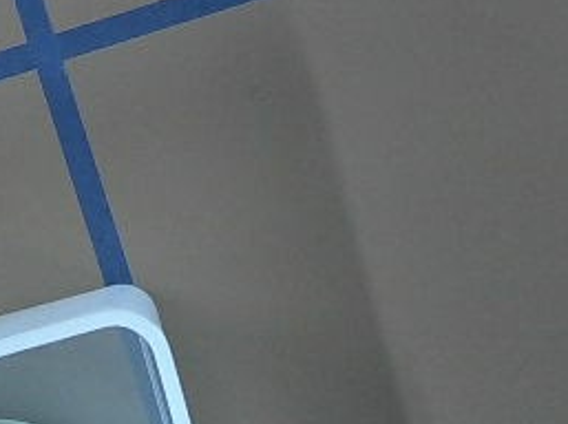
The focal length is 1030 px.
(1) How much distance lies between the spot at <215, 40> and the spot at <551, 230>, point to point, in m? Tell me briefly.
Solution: The direct distance between the spot at <215, 40> and the spot at <551, 230> works out to 0.137m.
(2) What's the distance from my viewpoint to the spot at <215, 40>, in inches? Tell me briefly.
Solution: Seen from the camera, the spot at <215, 40> lies at a depth of 14.2in.
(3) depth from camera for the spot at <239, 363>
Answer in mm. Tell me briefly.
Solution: Measured from the camera, the spot at <239, 363> is 373mm away.
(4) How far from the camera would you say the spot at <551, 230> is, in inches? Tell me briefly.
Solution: Along the camera's viewing axis, the spot at <551, 230> is 14.9in out.
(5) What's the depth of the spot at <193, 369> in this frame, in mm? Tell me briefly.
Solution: In this image, the depth of the spot at <193, 369> is roughly 372mm.
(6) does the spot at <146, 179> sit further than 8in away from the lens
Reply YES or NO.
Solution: YES
